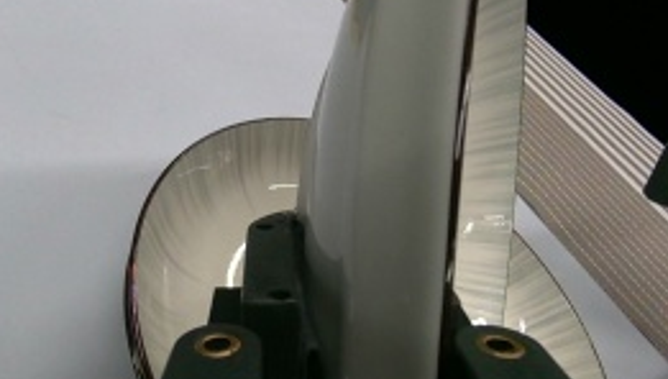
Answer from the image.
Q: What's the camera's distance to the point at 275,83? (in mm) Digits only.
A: 333
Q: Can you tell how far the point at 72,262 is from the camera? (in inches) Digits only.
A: 7.4
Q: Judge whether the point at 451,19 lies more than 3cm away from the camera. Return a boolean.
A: true
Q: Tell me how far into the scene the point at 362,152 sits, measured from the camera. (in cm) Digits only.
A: 7.1
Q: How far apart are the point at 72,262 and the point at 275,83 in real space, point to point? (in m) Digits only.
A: 0.179
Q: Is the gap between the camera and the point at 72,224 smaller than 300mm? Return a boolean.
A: true
